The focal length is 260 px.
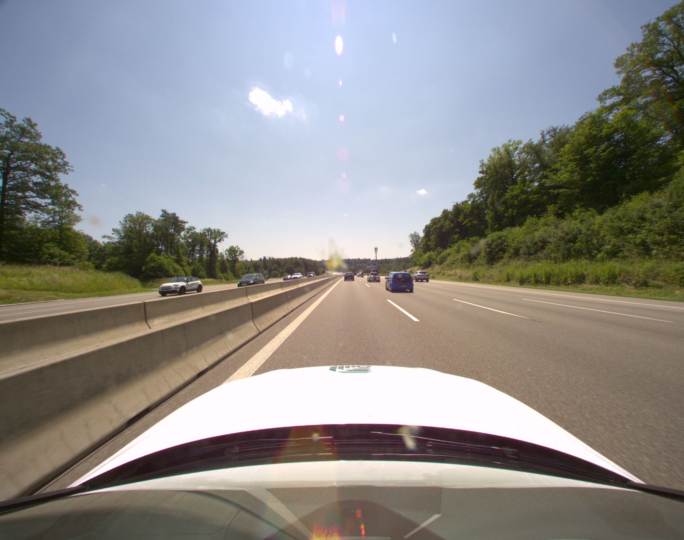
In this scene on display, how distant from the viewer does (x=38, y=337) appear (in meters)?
3.96

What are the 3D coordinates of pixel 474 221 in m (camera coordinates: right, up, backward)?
(30.79, 11.08, -61.70)

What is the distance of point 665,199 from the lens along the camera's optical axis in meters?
19.2

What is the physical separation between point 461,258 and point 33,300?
55147 mm

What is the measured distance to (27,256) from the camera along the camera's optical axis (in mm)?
35476

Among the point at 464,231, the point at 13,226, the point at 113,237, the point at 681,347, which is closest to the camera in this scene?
the point at 681,347

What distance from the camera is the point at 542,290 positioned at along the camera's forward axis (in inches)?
762

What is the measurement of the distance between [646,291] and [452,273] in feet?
106

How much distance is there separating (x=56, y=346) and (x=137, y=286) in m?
43.6

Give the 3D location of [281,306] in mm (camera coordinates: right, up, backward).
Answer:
(-2248, -1300, -8888)

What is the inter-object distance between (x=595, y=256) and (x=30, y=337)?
32064 millimetres

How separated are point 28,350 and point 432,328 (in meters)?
7.50

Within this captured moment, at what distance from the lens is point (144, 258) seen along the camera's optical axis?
65395 millimetres

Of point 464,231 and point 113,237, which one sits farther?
point 113,237

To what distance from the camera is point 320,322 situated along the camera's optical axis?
7592 mm

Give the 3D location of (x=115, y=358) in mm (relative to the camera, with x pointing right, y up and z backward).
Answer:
(-2379, -917, -2635)

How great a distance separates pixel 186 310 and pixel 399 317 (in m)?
6.52

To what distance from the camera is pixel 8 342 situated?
11.9 ft

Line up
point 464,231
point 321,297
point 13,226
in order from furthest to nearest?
point 464,231 → point 13,226 → point 321,297

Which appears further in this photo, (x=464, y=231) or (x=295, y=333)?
(x=464, y=231)

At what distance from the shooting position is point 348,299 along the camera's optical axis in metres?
14.0

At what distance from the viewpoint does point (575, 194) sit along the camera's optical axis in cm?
3544

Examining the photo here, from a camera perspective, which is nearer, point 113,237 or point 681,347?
point 681,347
